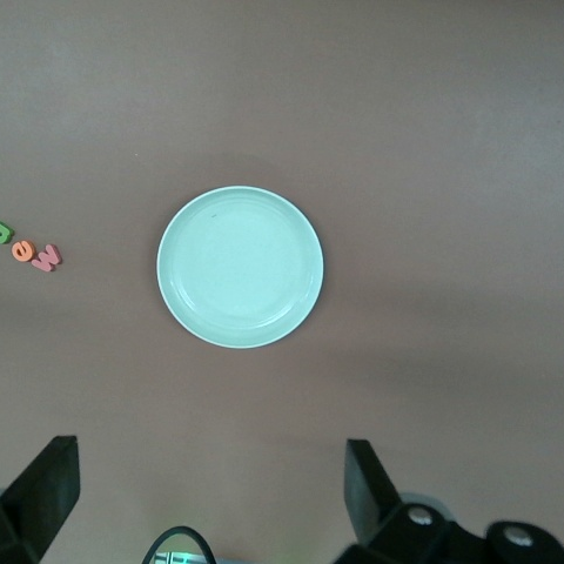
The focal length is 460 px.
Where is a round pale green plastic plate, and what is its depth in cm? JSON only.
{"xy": [239, 257], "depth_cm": 56.1}
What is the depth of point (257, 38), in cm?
50.3
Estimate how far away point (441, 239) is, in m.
0.550
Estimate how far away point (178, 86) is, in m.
0.518
